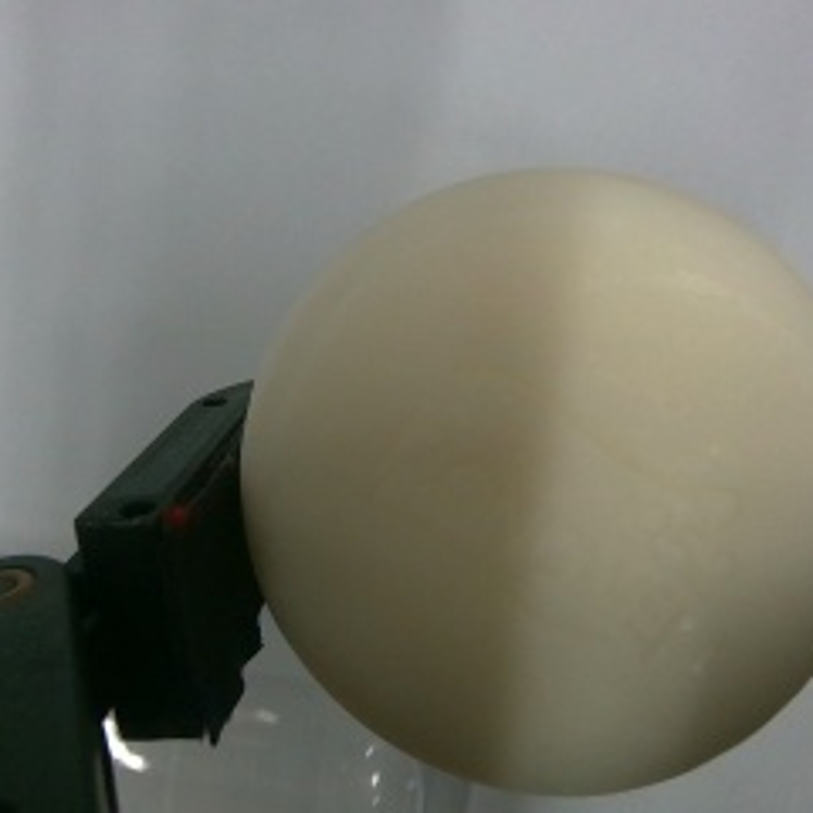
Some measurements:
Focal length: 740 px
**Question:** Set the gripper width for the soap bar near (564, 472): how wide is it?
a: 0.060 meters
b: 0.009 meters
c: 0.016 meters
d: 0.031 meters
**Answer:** a

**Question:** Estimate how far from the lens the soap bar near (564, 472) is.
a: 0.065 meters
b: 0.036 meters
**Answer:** a

